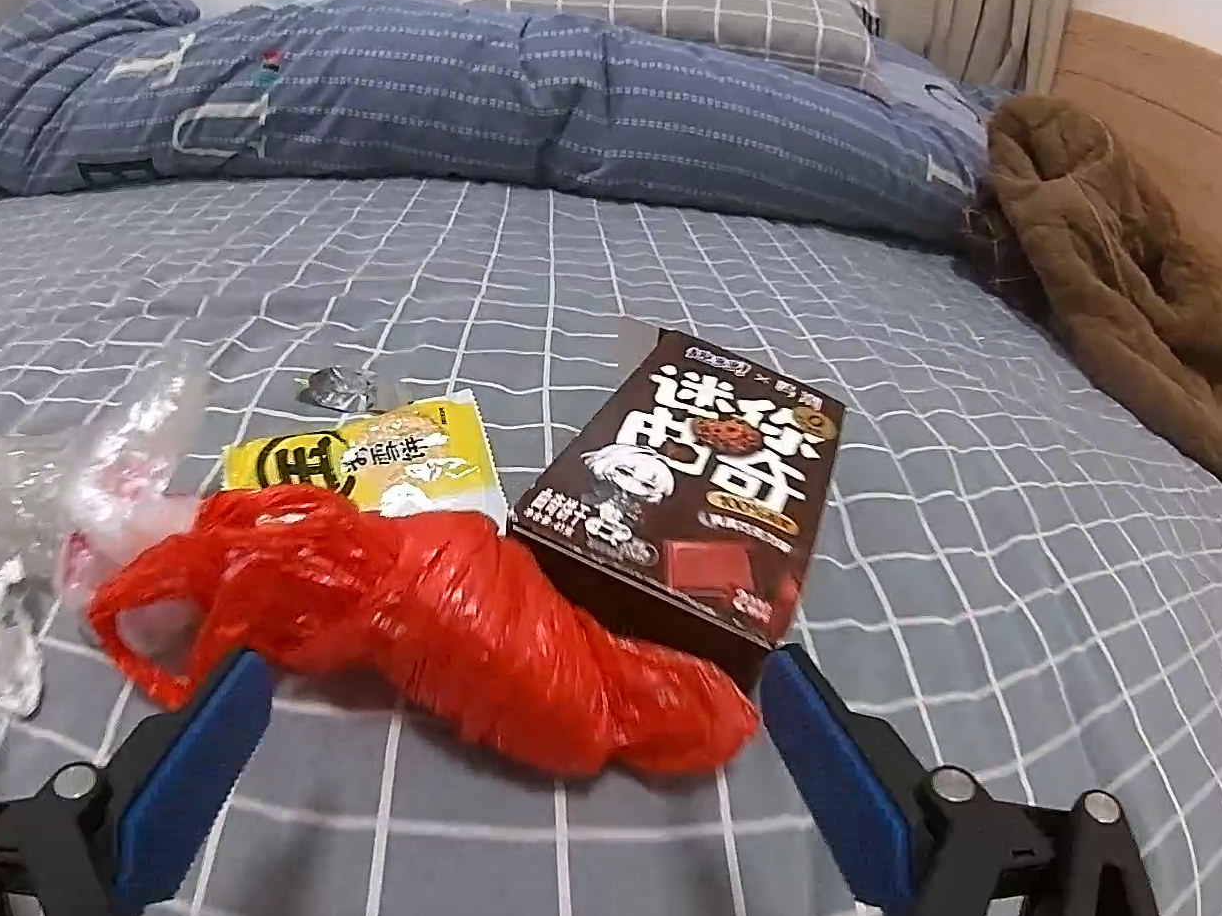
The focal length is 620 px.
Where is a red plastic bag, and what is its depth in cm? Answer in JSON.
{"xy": [427, 624], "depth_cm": 14.4}
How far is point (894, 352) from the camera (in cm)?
41.7
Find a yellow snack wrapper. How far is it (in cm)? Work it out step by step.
Location: (367, 464)
Edge pixels: (247, 442), (493, 456)
Span in the image = sqrt((493 - 247)^2 + (456 - 442)^2) = 246 px
Actual span ≈ 10.1 cm
Distance from the camera = focal length * actual span / span in the image = 620 * 10.1 / 246 = 25.5 cm
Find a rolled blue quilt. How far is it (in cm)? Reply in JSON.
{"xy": [407, 94], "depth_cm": 57.8}
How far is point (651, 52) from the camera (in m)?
0.574
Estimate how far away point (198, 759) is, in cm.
7.8
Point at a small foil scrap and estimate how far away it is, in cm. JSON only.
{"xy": [337, 386], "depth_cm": 30.9}
